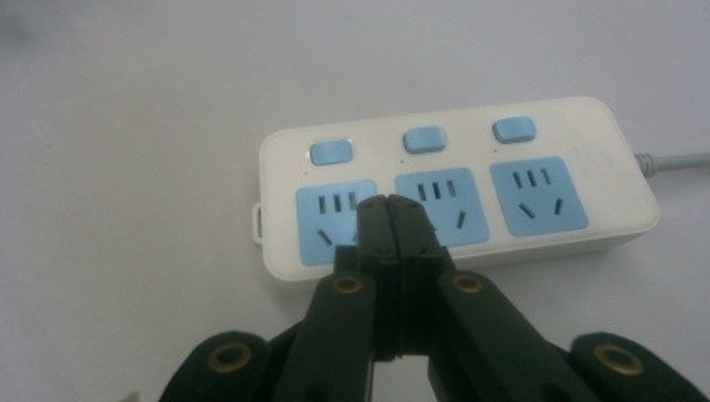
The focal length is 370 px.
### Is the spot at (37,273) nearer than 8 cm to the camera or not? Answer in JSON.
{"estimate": false}

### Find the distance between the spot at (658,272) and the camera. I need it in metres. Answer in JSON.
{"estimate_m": 0.170}

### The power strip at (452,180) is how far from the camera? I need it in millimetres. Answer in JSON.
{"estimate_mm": 156}

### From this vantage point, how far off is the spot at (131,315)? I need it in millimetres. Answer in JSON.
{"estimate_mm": 163}

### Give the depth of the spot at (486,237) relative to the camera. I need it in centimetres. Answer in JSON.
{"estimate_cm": 14.6}

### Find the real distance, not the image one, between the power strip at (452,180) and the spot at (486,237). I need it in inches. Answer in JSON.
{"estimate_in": 1.1}

